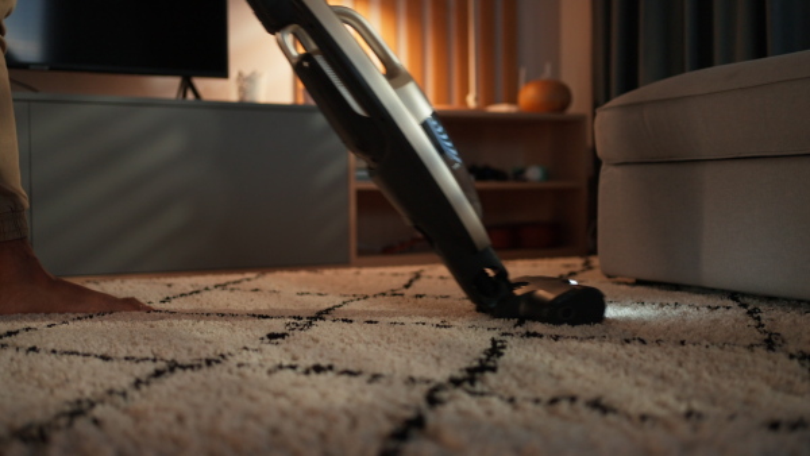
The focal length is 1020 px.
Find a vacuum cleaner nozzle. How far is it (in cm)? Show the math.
Location: (552, 301)
Edges: (501, 301), (604, 304)
Size in pixels = sqrt((604 - 501)^2 + (304 - 301)^2) = 103 px
Actual size ≈ 21.0 cm
Distance from the camera = focal length * actual size / size in pixels = 1020 * 21.0 / 103 = 208.0 cm
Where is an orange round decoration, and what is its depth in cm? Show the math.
Location: (544, 96)
Edges: (517, 97), (570, 95)
Size in pixels = sqrt((570 - 517)^2 + (97 - 95)^2) = 53 px
Actual size ≈ 18.6 cm
Distance from the camera = focal length * actual size / size in pixels = 1020 * 18.6 / 53 = 358.0 cm
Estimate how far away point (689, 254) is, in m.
2.44
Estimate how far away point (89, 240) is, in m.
2.96
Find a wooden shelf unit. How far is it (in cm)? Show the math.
Location: (493, 194)
Edges: (350, 230), (585, 157)
Size in pixels = sqrt((585 - 350)^2 + (230 - 157)^2) = 246 px
Actual size ≈ 91.3 cm
Distance from the camera = focal length * actual size / size in pixels = 1020 * 91.3 / 246 = 378.6 cm
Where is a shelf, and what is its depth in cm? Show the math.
Location: (497, 186)
Edges: (354, 184), (581, 186)
Size in pixels = sqrt((581 - 354)^2 + (186 - 184)^2) = 227 px
Actual size ≈ 73.1 cm
Distance from the camera = focal length * actual size / size in pixels = 1020 * 73.1 / 227 = 328.5 cm
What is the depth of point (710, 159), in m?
2.41
